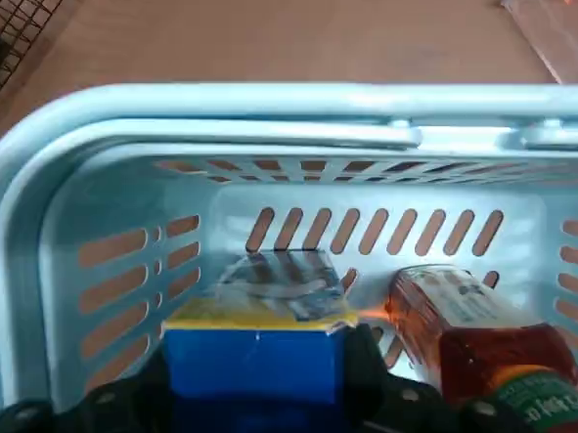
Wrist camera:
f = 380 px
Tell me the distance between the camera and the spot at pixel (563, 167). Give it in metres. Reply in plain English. The spot at pixel (563, 167) is at a depth of 0.151 meters.
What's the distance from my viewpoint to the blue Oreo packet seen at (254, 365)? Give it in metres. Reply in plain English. The camera sees the blue Oreo packet seen at (254, 365) at a depth of 0.111 meters.
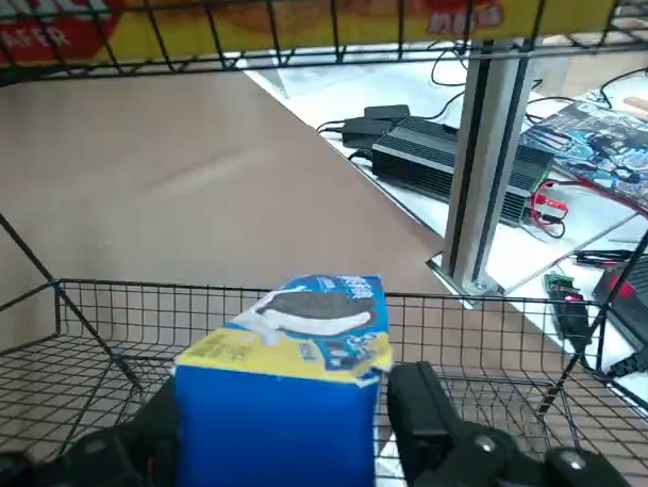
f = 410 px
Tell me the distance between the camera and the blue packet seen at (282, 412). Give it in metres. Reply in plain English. The blue packet seen at (282, 412) is at a depth of 0.106 meters.
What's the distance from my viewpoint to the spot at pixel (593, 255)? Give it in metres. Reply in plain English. The camera sees the spot at pixel (593, 255) at a depth of 0.499 meters.
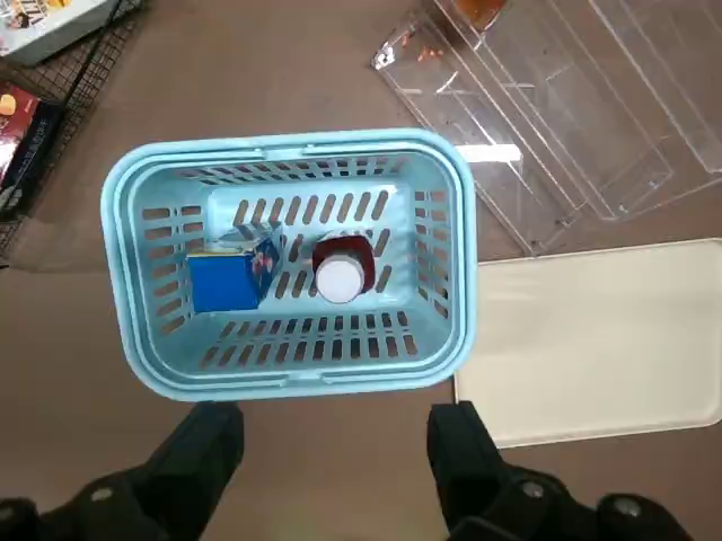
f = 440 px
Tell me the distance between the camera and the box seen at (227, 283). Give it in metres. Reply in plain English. The box seen at (227, 283) is at a depth of 0.375 meters.
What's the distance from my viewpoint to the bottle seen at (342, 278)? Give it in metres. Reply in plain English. The camera sees the bottle seen at (342, 278) at a depth of 0.360 meters.
